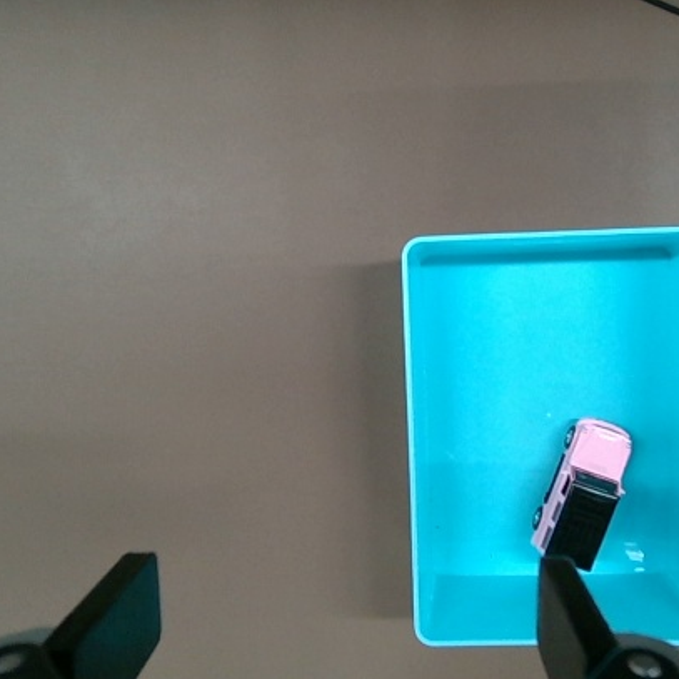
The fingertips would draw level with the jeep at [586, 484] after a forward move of 33.8 centimeters.
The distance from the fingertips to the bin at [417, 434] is 34.0 centimeters.
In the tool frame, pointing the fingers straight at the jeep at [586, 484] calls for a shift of 16.4 centimeters right and 9.8 centimeters down.
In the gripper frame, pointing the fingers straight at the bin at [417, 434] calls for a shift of 3.0 centimeters right and 5.5 centimeters down.
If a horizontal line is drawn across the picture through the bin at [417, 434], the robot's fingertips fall below it.
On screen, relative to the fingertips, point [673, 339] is higher.
